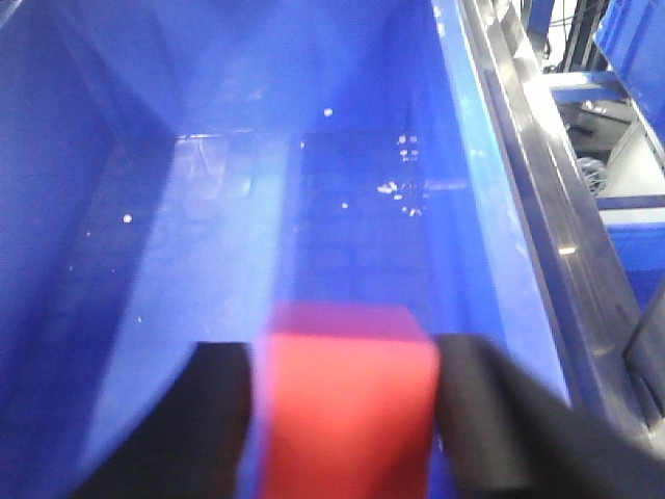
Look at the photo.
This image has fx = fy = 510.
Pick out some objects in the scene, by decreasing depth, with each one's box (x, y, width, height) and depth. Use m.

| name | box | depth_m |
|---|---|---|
| blue plastic bin | [595, 0, 70, 140] | 0.838 |
| blue plastic bin | [0, 0, 565, 499] | 0.520 |
| metal rail | [458, 0, 190, 443] | 0.383 |

